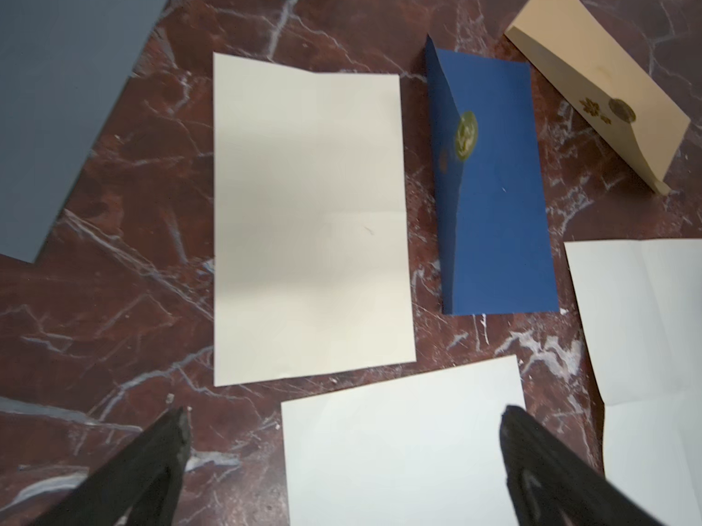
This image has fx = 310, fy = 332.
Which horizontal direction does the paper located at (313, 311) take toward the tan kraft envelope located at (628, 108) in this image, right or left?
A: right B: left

A

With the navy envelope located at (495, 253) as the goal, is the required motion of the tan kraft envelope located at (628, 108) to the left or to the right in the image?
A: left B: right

A

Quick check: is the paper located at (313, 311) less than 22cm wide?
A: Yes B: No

A

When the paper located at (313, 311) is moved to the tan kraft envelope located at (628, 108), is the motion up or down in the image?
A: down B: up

B

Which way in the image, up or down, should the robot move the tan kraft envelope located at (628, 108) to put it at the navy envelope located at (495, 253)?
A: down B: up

A

